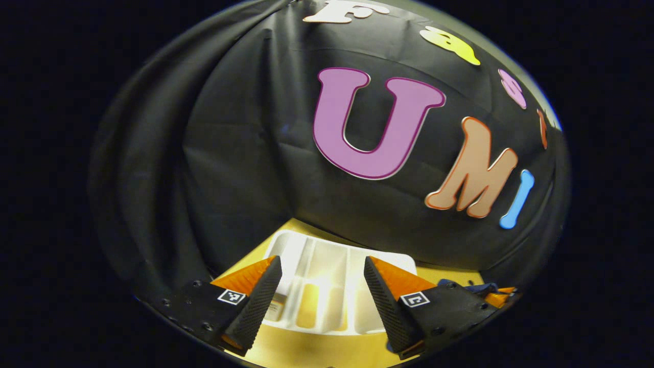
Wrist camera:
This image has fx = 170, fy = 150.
- distance camera to the surface at (332, 84): 352 millimeters
- distance camera to the surface at (305, 194): 522 millimeters
- depth to the surface at (368, 189): 433 millimeters
- camera-to-surface at (294, 150) distance: 460 millimeters
- camera-to-surface at (345, 93) distance: 352 millimeters
